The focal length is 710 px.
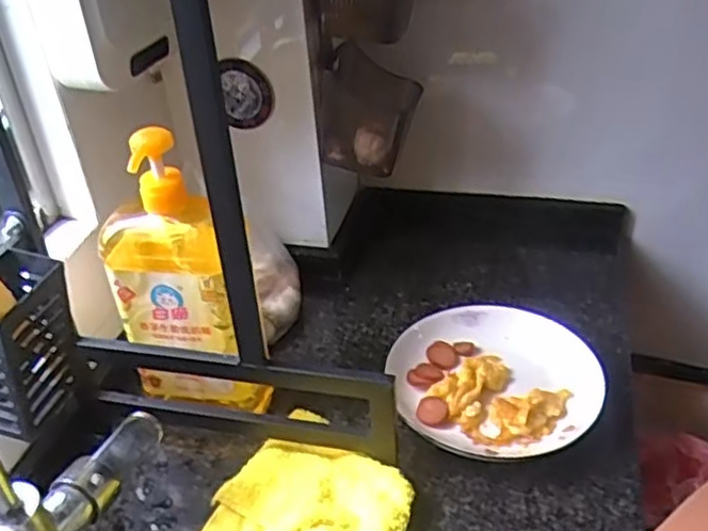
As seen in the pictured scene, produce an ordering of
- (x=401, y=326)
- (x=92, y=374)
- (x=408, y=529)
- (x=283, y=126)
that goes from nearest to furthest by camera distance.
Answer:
1. (x=408, y=529)
2. (x=92, y=374)
3. (x=401, y=326)
4. (x=283, y=126)

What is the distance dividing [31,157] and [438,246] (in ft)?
1.556

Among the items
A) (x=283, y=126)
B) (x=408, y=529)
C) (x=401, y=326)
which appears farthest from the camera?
(x=283, y=126)

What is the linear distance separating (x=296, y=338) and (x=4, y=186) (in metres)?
0.343

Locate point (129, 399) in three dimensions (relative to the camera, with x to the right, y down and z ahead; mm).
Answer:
(-202, 120, 641)

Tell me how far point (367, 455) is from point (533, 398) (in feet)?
0.522

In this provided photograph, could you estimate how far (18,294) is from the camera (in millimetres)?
522

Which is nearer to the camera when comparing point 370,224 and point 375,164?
point 375,164

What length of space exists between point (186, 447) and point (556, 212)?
525mm

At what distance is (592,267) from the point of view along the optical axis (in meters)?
0.847

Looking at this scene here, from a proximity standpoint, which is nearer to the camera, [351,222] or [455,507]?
[455,507]

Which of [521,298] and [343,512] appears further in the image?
[521,298]

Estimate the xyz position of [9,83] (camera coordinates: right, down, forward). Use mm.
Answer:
(-302, -159, 626)

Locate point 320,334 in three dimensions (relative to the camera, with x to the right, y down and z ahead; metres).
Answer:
(-0.036, 0.075, 0.774)

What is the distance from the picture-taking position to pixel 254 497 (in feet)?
1.914

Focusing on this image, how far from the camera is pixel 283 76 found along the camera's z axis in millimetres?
869

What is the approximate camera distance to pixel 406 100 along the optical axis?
0.785m

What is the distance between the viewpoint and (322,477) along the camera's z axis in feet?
1.895

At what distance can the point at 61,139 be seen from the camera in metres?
0.650

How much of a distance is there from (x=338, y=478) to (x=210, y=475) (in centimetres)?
12.3

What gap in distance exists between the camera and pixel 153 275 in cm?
57.8

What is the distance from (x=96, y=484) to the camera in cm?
53.1

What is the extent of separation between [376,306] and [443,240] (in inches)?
6.14
